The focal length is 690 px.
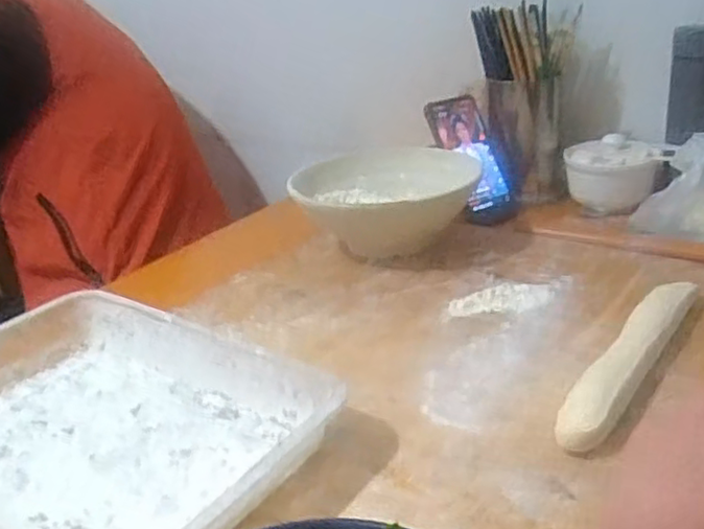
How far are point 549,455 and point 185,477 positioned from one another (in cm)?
24.3

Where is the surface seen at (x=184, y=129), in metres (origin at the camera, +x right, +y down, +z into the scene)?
(-0.286, -0.231, 1.186)

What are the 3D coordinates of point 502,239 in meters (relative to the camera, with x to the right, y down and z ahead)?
(0.179, -0.029, 0.822)

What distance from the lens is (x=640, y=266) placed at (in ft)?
2.30

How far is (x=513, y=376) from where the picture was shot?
1.783ft

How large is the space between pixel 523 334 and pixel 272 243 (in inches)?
17.70

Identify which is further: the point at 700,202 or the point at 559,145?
the point at 559,145

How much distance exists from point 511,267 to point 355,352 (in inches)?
8.75

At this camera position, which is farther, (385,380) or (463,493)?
(385,380)

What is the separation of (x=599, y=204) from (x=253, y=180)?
901 millimetres

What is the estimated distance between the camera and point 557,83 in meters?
0.94

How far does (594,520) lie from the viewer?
401 millimetres

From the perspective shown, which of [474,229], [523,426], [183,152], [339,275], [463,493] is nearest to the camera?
[463,493]

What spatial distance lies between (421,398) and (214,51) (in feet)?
4.23

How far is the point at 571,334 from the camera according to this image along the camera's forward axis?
59.7 centimetres

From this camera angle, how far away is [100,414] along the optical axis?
542 millimetres

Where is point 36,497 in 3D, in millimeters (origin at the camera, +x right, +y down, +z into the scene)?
(-209, 154, 460)

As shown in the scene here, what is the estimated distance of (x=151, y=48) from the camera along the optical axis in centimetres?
162.8

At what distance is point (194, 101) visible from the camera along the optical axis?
154.3cm

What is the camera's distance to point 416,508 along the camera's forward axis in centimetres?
41.7

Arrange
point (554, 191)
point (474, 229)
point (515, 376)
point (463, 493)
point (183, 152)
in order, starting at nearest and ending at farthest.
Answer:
point (463, 493) → point (515, 376) → point (474, 229) → point (554, 191) → point (183, 152)

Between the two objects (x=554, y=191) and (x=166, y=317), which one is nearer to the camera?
(x=166, y=317)

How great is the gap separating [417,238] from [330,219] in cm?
9.9
